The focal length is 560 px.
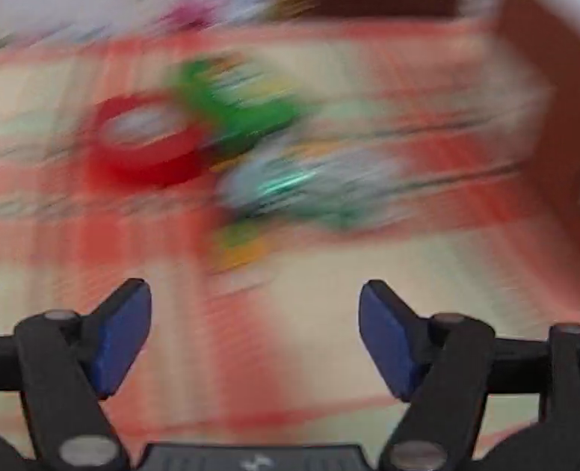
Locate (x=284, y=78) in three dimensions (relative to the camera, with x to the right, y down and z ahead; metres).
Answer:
(-0.003, -0.101, 0.351)

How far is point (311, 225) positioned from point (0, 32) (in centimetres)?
31.2

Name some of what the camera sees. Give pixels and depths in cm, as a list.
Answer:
- red tape roll (148,140): 26.8 cm
- green packet (245,107): 27.1 cm

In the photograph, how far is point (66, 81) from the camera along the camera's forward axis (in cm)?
33.5

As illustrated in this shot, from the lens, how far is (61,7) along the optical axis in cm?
38.2

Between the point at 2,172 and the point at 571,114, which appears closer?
the point at 571,114

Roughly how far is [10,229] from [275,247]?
4.76 inches

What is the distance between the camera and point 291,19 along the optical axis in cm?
43.9

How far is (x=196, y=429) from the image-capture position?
0.574 feet

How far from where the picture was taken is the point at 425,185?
0.283 meters

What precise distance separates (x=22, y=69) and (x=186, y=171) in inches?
6.81

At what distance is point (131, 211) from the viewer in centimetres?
25.1

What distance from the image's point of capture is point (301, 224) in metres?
0.255

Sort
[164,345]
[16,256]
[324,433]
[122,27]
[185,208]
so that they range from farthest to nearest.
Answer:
[122,27] > [185,208] > [16,256] > [164,345] > [324,433]

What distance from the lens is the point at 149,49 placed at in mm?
371

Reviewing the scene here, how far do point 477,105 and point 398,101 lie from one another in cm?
5.1

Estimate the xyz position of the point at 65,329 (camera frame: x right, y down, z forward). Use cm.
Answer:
(-4.1, 1.8, 9.7)

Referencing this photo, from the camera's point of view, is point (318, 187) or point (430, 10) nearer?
point (318, 187)
